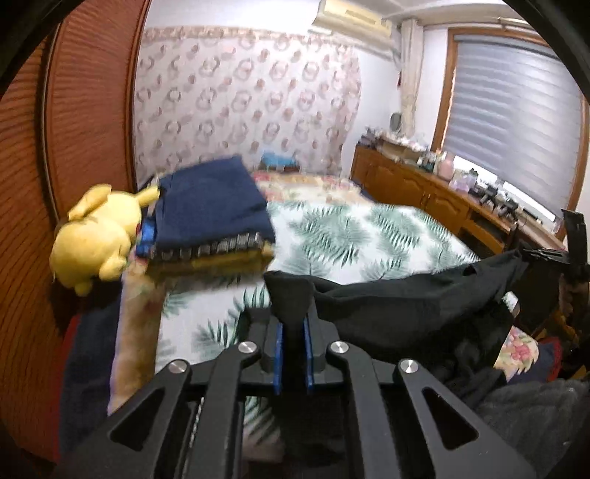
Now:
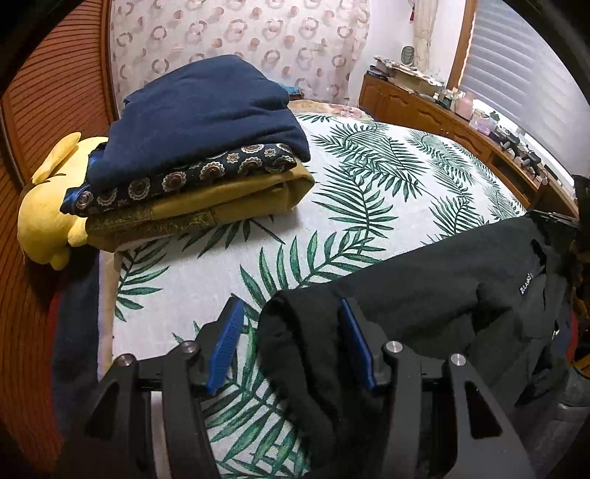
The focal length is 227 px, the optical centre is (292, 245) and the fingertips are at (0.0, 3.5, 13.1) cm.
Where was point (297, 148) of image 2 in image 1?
[266, 238]
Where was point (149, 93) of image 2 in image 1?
[180, 184]
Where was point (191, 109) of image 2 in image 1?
[209, 207]
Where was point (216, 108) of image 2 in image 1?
[224, 211]
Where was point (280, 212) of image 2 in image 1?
[256, 270]
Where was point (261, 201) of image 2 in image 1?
[246, 264]
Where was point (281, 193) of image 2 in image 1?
[257, 261]
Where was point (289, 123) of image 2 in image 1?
[264, 222]
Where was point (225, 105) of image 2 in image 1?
[229, 209]
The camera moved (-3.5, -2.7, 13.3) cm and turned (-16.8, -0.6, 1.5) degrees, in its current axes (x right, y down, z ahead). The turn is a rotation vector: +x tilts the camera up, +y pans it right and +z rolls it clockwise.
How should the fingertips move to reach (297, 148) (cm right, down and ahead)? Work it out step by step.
Same point in image 1: (266, 238)
Lens distortion: small
With the camera's turn undone = (266, 238) rotated by (16.8, 0.6, -1.5) degrees = (266, 170)
Shift in x = 266 − 297 = -31 px
Pixels from centre = 266 − 292 = -26 px
Depth = (focal length × move right − pixels from centre × move ahead) / shift = (227 × (-3.5) − (-26) × 13.3) / (-31) = (-794.5 − (-345.8)) / (-31) = -448.7 / (-31) = 14.5 cm
Right of the camera ≈ 0.3 cm
Down from the camera ≈ -6.6 cm
Offset = (right, down, depth) − fingertips = (0.3, -6.6, 14.5) − (0.0, 3.5, 13.1) = (0.3, -10.1, 1.4) cm
Would the fingertips close on that exact spot? no
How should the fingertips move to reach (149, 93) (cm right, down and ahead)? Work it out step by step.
Same point in image 1: (180, 184)
Lens distortion: too large to triangulate
Depth by eye ≈ 17.2 cm
Right of the camera ≈ -16.0 cm
Down from the camera ≈ -17.0 cm
Offset = (right, down, depth) − fingertips = (-16.0, -17.0, 17.2) − (0.0, 3.5, 13.1) = (-16.0, -20.5, 4.1) cm
Would the fingertips close on that exact spot? no
